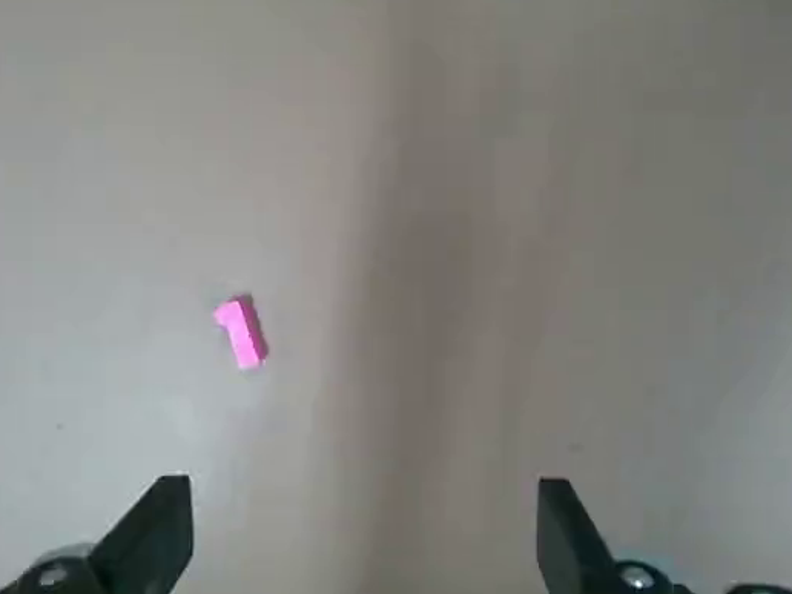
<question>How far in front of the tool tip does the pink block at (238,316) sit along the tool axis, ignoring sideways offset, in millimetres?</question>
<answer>Depth-wise, along the approach, the pink block at (238,316) lies in front of the fingers by 177 millimetres.</answer>
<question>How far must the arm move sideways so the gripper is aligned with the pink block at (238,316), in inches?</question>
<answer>Centering the tool tip on the pink block at (238,316) calls for a sideways translation of 3.3 inches to the left.</answer>
